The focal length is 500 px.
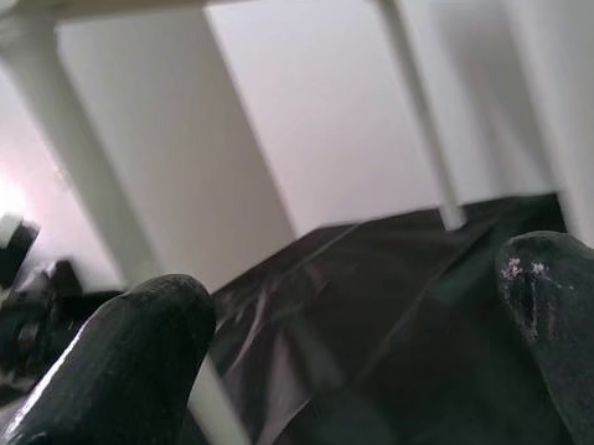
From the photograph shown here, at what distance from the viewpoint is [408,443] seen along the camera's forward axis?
39.3 centimetres

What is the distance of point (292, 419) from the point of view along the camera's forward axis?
1.589ft

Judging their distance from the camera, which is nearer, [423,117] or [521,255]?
[521,255]

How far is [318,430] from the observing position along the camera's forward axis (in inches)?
17.79

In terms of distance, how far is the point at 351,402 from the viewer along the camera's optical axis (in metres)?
0.485

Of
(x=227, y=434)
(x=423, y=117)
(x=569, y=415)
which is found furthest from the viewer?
(x=423, y=117)

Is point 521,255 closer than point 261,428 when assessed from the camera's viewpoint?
Yes

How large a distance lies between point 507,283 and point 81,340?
7.4 cm

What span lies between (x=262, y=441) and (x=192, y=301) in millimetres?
412

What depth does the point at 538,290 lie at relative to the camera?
0.084 m

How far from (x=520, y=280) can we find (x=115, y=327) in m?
0.068

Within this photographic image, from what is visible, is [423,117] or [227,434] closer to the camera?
[227,434]

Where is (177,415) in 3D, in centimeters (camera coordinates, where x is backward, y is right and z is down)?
(-8.0, -1.9, 3.1)

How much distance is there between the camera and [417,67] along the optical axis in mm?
659

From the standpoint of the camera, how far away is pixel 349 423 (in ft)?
1.472

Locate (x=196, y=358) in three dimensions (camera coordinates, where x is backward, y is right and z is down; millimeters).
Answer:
(-91, -18, 25)

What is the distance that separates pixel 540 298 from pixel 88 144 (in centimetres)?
33.1

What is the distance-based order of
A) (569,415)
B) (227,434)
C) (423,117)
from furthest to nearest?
(423,117), (227,434), (569,415)

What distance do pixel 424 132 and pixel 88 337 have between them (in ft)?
2.245

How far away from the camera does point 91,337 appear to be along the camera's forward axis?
0.241 feet

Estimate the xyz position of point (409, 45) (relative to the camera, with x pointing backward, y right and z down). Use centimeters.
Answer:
(-64.8, 14.6, -22.9)

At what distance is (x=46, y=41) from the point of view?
33.2 centimetres
